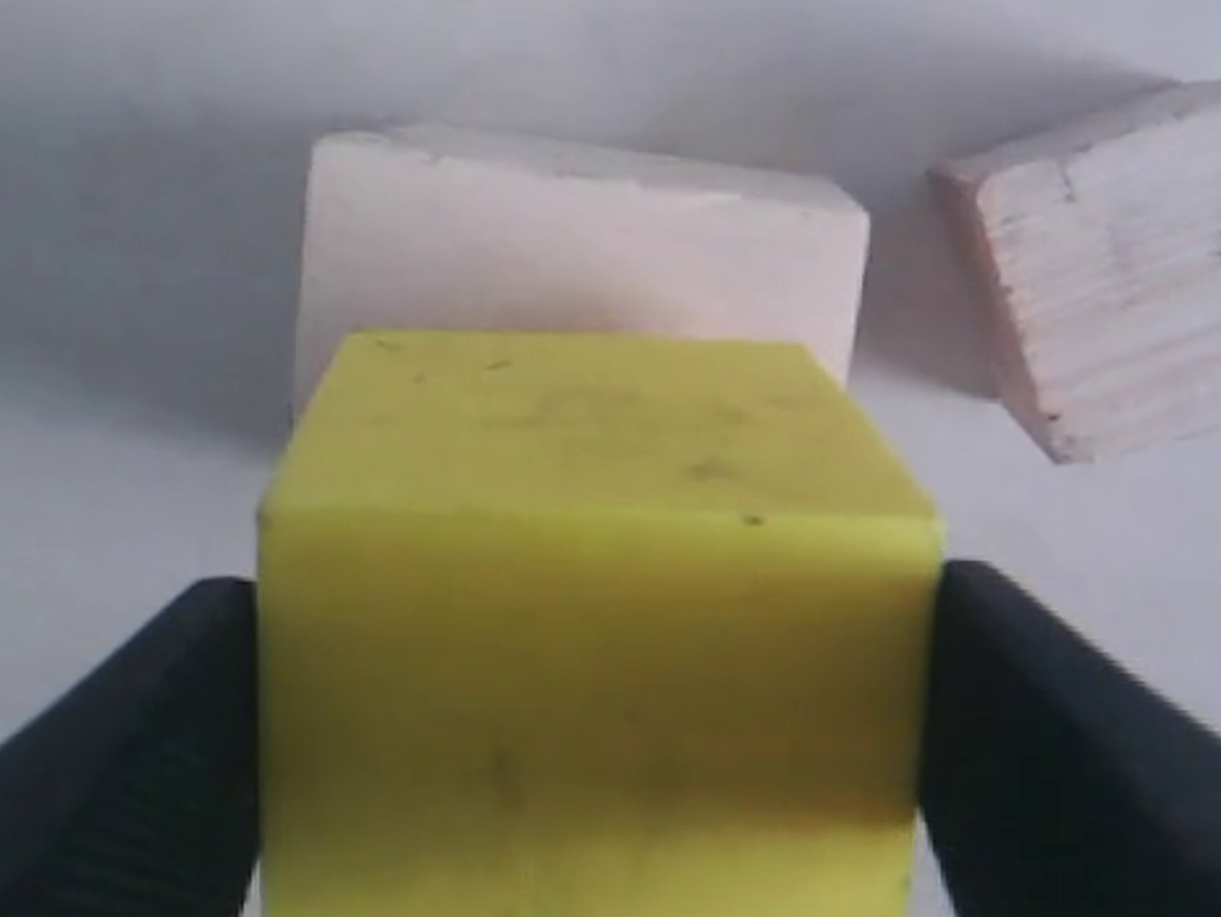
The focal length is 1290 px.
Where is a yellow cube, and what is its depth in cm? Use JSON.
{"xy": [598, 588], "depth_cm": 10.5}
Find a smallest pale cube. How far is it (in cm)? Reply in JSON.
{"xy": [1159, 242], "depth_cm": 20.3}
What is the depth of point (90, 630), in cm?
29.5
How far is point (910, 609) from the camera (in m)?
0.107
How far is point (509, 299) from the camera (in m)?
0.186
